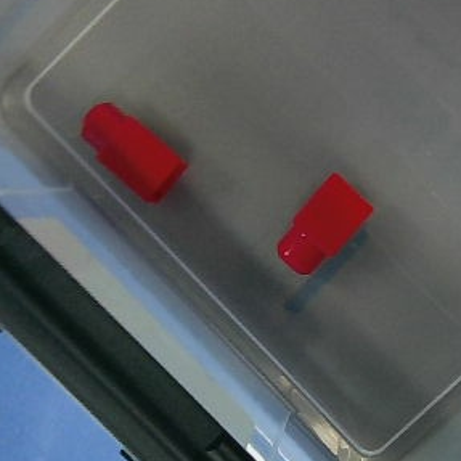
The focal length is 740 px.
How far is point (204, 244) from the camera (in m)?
0.457
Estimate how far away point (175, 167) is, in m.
0.423
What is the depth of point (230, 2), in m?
0.439
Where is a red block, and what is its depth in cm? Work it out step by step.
Pixel: (130, 150)
Opposite edges: (87, 113), (171, 185)
Apparent span = √((171 - 87)² + (185 - 113)²) = 111 px
True span ≈ 6.1 cm
Depth = focal length · true span / apparent span = 740 · 6.1 / 111 = 40.7 cm
